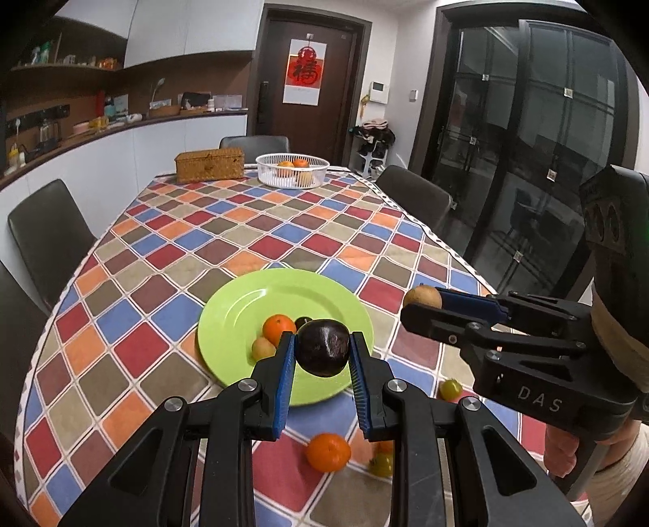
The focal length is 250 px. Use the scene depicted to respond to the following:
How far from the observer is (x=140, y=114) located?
4.099ft

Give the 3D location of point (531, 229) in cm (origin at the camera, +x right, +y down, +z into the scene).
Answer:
(113.3, -24.8, 97.2)

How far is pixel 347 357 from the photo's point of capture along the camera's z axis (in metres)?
0.115

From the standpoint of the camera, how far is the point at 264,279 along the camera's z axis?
36.9cm

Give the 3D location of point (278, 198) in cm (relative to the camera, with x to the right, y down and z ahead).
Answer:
(-12.3, -22.1, 68.7)

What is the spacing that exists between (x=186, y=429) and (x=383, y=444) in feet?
0.663

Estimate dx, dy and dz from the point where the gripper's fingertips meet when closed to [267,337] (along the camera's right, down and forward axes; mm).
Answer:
(-62, 36, 144)

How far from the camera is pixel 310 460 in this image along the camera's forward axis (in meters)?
0.172

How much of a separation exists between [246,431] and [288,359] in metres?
0.040

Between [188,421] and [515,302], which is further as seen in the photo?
[515,302]

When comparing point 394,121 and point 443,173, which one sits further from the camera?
point 394,121

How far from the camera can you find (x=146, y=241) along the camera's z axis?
441 mm

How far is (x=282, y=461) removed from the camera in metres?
0.185

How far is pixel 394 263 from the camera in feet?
1.595

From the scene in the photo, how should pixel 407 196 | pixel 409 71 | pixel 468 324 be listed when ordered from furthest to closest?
pixel 409 71 > pixel 407 196 > pixel 468 324

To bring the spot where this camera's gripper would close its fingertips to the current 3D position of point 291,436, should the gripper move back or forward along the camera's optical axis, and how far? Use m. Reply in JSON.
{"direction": "forward", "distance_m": 0.077}

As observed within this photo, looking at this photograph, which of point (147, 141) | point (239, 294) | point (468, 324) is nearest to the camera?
point (468, 324)

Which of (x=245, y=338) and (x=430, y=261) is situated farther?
(x=430, y=261)

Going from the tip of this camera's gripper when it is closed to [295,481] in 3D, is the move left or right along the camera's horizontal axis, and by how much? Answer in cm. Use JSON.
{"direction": "left", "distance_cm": 2.4}

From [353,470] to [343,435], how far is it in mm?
40

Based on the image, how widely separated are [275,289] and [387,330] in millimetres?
174

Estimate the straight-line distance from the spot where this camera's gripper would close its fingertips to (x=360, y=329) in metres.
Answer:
0.193

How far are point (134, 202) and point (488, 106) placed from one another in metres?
1.925

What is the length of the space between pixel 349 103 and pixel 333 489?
2.536 m

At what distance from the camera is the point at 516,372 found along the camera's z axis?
2.60 inches

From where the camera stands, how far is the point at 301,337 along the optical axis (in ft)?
0.378

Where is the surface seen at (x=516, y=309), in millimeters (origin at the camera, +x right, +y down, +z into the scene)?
(127, 22, 126)
